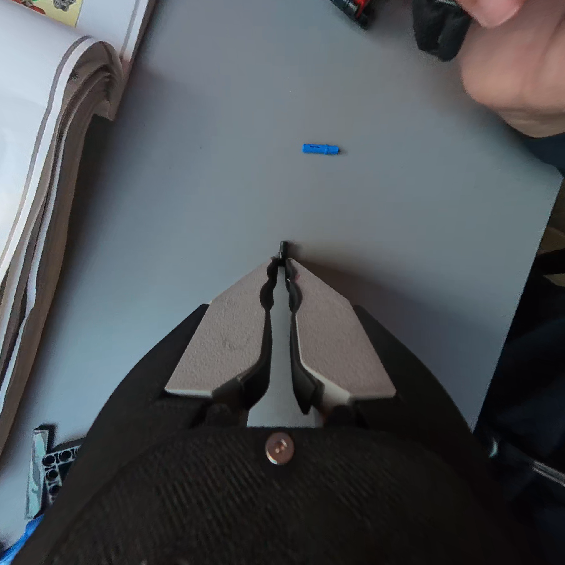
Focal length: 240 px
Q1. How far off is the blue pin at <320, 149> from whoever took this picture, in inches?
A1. 6 inches

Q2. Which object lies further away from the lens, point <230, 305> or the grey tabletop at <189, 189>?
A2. the grey tabletop at <189, 189>

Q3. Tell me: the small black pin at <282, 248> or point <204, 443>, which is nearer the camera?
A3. point <204, 443>

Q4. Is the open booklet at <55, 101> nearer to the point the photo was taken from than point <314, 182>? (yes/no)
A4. yes

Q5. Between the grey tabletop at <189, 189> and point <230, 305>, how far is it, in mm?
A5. 95 millimetres

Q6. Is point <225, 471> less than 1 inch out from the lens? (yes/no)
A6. no

